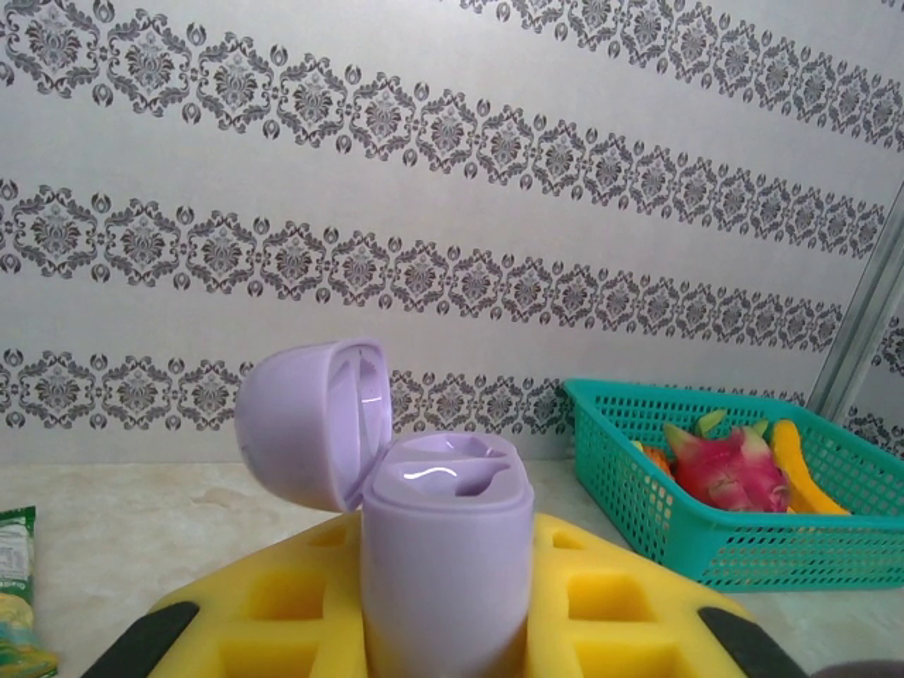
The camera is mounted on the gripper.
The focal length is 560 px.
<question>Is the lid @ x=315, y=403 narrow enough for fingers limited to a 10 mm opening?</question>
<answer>No</answer>
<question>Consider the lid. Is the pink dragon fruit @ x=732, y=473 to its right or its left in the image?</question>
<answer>Right</answer>
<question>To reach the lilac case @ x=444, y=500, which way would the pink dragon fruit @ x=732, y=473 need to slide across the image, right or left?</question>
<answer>Left</answer>
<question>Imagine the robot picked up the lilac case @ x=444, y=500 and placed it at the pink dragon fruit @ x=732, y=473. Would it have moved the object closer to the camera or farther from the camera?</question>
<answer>Farther</answer>
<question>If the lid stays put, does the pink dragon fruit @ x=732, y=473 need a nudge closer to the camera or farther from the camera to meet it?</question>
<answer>Closer</answer>
